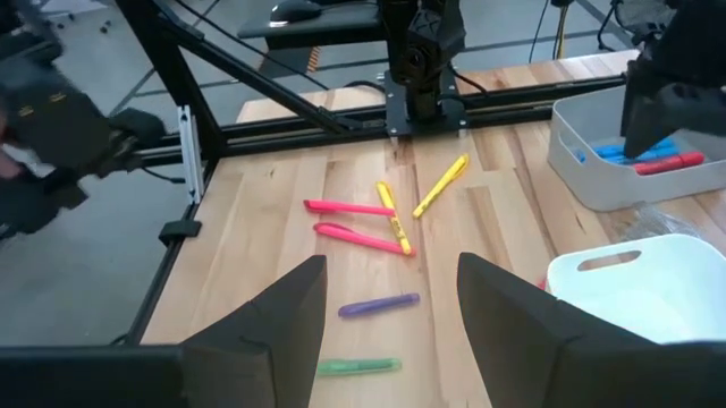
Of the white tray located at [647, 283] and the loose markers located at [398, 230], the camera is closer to the white tray.
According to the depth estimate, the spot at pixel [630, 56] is 0.65 m from the camera.
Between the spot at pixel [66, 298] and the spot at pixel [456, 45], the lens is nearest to the spot at pixel [456, 45].
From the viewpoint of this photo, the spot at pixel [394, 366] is 0.36 m away.
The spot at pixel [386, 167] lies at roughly 0.56 m from the camera.
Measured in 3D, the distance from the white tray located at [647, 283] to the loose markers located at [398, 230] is 0.26 m.
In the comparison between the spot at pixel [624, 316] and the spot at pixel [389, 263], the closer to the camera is the spot at pixel [624, 316].
